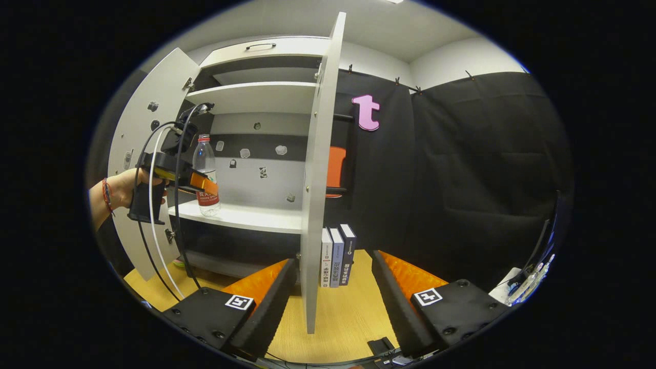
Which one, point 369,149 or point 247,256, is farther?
point 369,149

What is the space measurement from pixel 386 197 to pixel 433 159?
0.40 m

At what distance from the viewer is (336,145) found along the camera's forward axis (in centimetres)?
80.3

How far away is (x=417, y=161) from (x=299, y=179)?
0.75 meters

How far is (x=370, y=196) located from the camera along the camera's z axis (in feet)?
2.87

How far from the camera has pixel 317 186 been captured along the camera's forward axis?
0.15 meters

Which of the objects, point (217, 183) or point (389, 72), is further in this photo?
point (389, 72)

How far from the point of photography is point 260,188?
62.9 cm

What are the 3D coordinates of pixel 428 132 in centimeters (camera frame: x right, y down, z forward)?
(62.7, -40.1, 83.0)

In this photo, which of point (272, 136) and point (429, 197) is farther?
point (429, 197)

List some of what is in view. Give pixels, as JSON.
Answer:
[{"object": "wooden table", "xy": [348, 323]}]

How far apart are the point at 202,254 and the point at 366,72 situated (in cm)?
165.2

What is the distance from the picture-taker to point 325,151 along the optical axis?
147 millimetres

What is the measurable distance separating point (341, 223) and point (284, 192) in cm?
37.7

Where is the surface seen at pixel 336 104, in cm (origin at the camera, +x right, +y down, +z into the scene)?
(4.5, -52.0, 78.2)

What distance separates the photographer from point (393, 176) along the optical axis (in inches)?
34.99

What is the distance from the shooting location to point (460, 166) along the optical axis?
667 millimetres

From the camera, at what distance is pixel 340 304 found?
17.56 inches
